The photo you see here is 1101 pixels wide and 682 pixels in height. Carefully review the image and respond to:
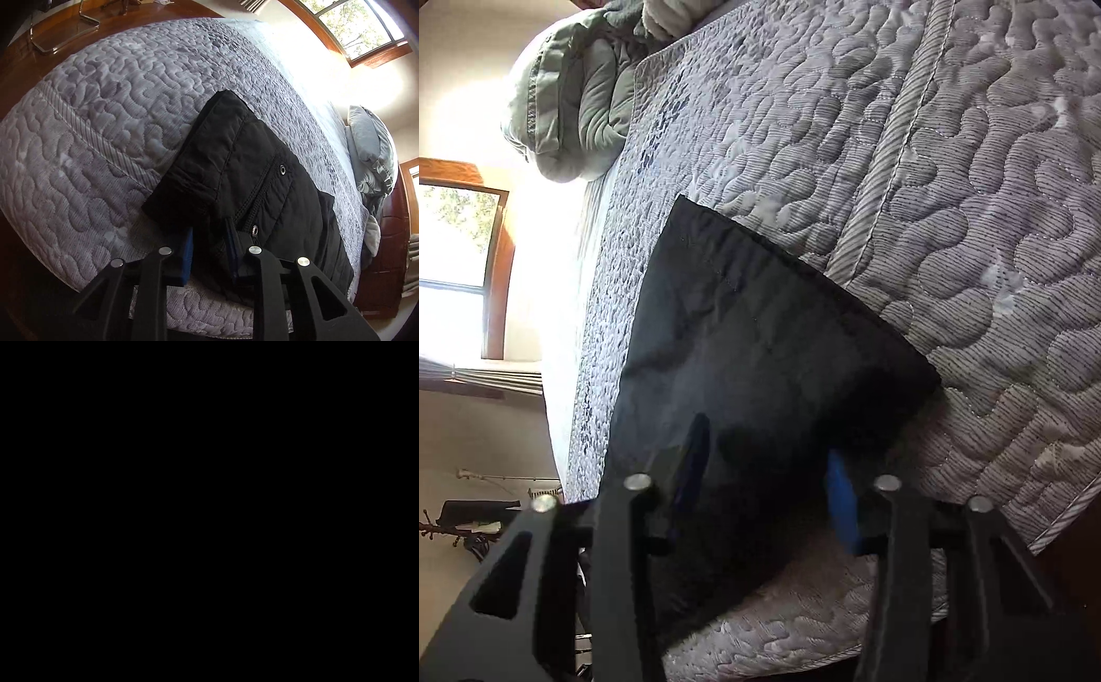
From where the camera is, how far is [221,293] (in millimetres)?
147

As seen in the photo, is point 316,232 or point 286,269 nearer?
point 286,269

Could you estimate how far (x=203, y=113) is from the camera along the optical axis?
0.150 meters

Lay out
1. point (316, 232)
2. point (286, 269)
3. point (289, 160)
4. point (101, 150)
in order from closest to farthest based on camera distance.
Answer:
1. point (286, 269)
2. point (101, 150)
3. point (289, 160)
4. point (316, 232)

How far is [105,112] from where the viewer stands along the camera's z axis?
0.134m

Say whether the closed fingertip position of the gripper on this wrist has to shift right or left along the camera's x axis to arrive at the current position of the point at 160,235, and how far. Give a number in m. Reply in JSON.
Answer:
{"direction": "left", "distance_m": 0.047}

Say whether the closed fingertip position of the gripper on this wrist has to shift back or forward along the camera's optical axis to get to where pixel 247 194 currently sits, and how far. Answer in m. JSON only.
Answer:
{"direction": "forward", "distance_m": 0.021}

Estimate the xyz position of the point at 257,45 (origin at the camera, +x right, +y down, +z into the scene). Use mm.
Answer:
(193, -524, 458)

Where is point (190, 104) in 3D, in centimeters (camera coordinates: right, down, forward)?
(-2.4, -9.2, 18.6)

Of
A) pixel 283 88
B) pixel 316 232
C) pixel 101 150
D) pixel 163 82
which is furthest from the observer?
pixel 283 88

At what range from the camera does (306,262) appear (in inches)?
2.38

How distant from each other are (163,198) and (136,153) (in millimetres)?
55

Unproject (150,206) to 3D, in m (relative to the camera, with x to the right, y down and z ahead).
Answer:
(-0.053, 0.026, 0.136)

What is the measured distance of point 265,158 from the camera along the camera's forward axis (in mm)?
169

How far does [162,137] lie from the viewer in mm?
159

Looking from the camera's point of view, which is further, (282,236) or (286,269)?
(282,236)

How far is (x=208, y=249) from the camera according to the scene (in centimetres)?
13.2

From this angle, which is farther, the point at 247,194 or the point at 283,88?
the point at 283,88

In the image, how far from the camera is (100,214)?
11.7cm

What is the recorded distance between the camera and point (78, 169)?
4.46 inches

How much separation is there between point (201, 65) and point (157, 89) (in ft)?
0.384

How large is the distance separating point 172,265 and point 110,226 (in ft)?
0.292

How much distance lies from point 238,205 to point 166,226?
69 millimetres

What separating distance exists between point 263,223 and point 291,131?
0.283m

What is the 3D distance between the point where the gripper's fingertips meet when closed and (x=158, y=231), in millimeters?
52

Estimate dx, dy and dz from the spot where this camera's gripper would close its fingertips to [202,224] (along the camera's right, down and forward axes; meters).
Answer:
(-0.005, 0.004, -0.002)

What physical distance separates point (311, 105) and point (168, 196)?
31.32 inches
